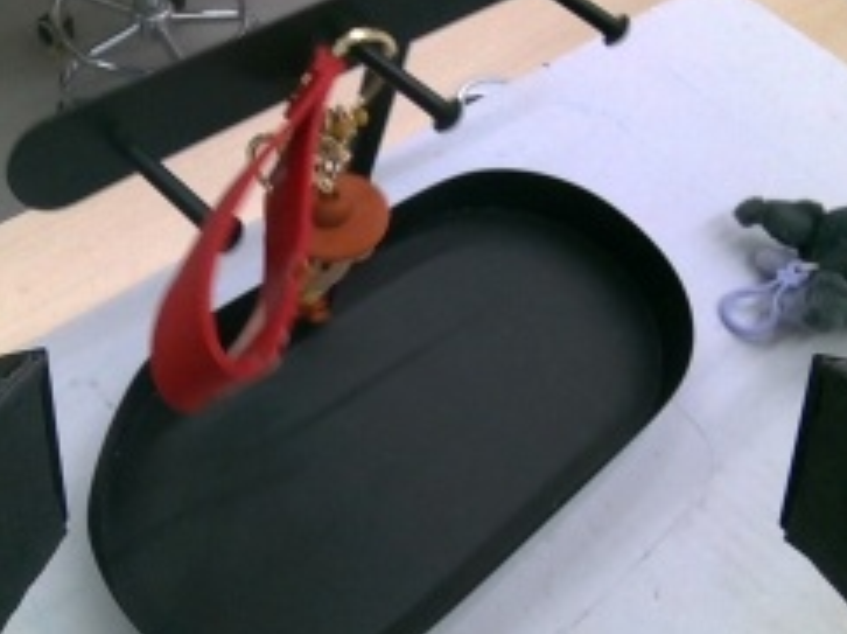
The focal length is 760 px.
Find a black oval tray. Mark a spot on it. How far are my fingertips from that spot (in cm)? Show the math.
Where the fingertips would meet: at (411, 390), depth ~ 11.4 cm
Black oval tray: at (306, 513), depth ~ 31.6 cm
Ahead = object depth - fingertip depth = 31.6 - 11.4 = 20.2 cm
Right of the fingertips ~ -2.6 cm
Down from the fingertips ~ 6.4 cm
Total distance = sqrt(ahead**2 + right**2 + down**2) = sqrt(20.2**2 + (-2.6)**2 + 6.4**2) = 21.3 cm
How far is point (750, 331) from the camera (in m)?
0.39
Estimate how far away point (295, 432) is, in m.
0.33
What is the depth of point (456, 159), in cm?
43.2
